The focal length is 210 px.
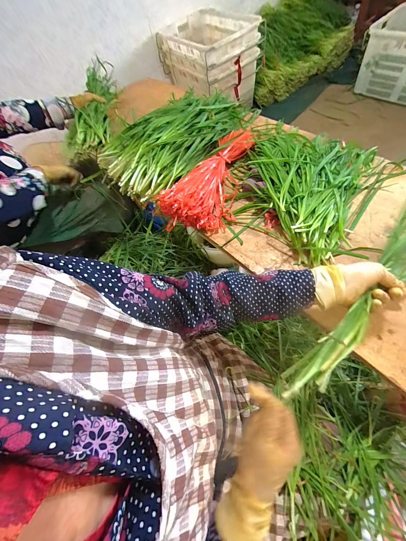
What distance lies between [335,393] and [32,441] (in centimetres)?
62.8

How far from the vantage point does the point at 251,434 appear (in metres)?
0.261

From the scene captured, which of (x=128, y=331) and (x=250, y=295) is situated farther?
(x=250, y=295)

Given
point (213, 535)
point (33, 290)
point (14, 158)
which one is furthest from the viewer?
point (14, 158)

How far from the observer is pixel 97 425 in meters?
0.142

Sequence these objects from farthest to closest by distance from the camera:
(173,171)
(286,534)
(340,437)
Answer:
(173,171), (340,437), (286,534)

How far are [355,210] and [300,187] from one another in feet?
0.452

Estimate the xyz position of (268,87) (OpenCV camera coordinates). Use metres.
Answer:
(0.537, -1.508, 1.740)

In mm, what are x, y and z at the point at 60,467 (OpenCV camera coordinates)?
(-75, 104, 112)

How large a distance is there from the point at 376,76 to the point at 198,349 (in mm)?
2349

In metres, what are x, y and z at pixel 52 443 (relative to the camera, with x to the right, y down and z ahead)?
(-0.077, 0.089, 0.108)

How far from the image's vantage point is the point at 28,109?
0.745 m

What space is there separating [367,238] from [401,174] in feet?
0.701

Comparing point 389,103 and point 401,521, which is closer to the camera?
point 401,521

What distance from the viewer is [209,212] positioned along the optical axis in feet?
1.664

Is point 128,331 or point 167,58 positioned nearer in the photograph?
point 128,331

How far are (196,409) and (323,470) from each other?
0.341m

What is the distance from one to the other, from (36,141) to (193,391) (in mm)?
1913

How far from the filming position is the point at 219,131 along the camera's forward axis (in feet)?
2.126

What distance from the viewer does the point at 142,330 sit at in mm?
204

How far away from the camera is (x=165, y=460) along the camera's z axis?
14.8cm

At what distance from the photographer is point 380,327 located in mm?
370

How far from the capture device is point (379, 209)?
47.8 centimetres
